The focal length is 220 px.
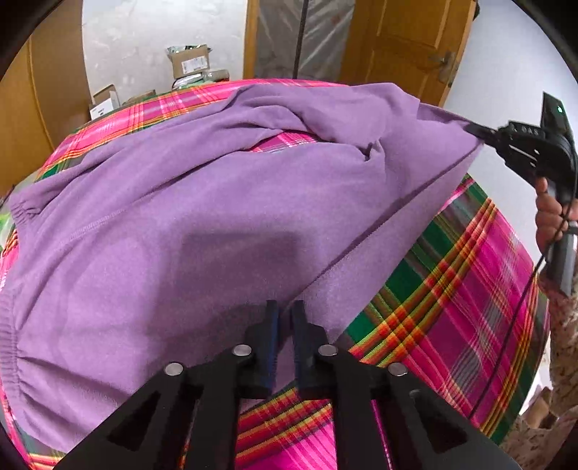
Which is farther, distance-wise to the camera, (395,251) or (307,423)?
(395,251)

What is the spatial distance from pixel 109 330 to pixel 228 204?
13.3cm

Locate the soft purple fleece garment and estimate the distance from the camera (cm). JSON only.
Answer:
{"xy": [188, 223], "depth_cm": 15.7}

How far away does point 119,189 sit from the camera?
0.162 metres

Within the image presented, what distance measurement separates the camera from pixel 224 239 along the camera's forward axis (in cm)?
15.5

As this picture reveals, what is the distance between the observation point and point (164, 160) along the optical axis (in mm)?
178

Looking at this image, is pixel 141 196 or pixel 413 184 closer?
pixel 141 196

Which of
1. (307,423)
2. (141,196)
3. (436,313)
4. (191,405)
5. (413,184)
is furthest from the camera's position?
(413,184)

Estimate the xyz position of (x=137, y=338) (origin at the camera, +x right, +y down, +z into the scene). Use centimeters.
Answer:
(-9.7, 5.8, 11.1)

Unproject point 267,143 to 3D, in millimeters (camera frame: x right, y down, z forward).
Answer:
(-24, -121, 239)

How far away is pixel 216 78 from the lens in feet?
2.675

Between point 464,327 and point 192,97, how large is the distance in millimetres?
541

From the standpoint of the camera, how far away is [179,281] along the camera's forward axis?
0.136m

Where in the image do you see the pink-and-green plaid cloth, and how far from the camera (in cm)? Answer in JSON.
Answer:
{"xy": [470, 289], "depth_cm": 15.9}

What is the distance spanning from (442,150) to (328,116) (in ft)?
0.494

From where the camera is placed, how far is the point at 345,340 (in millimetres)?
131

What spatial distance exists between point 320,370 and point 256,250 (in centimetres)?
9.7

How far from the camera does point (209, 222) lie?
16.0 cm

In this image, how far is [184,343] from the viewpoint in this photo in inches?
4.57
